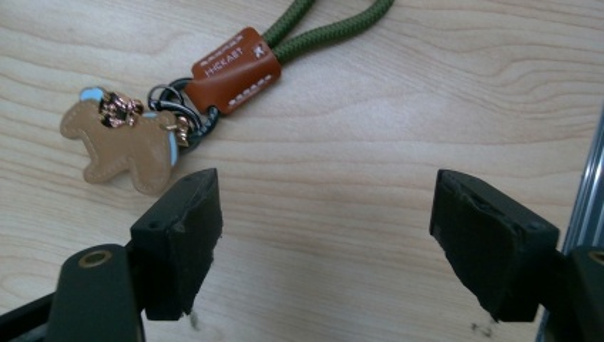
When the tan dog-shaped charm is moved to the brown leather tag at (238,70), does it go right or left in the photo?
right
Image question: is the tan dog-shaped charm up or down from the brown leather tag?
down
Is the brown leather tag narrower than 10 mm or not? (yes/no)
no
